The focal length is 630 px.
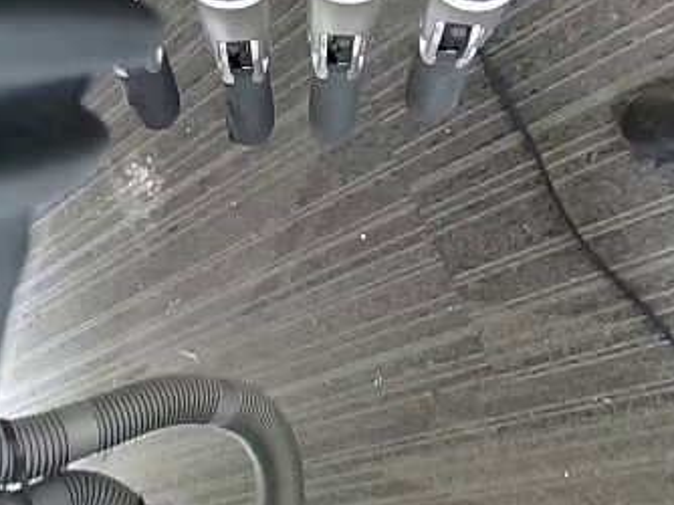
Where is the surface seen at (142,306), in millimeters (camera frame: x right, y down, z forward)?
(-292, 82, 931)

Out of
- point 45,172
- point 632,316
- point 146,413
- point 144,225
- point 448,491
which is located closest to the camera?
point 45,172

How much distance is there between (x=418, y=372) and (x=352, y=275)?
0.135 meters

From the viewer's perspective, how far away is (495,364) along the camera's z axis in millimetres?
713

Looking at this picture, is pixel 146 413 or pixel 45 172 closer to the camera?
pixel 45 172

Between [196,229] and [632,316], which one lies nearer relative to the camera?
[632,316]

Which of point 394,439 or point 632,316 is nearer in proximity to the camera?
point 632,316

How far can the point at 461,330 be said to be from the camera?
2.360ft

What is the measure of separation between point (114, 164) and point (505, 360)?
22.94 inches

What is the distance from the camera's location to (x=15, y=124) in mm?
57

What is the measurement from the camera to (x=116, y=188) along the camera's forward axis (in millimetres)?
893

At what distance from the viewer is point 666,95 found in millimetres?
566

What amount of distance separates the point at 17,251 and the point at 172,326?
2.882ft

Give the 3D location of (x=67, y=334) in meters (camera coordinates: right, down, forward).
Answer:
(-0.449, 0.138, 1.027)

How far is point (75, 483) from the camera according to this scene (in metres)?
0.391

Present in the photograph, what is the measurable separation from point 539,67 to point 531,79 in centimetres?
1.3

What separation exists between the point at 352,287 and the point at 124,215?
1.208 feet

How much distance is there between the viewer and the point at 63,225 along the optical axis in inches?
37.98

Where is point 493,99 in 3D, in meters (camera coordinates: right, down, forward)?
(0.153, -0.150, 0.635)

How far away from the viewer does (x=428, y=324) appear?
2.407ft

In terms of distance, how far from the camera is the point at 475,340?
0.715m

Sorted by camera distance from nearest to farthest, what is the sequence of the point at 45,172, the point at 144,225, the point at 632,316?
the point at 45,172, the point at 632,316, the point at 144,225

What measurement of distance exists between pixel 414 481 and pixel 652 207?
1.382 feet
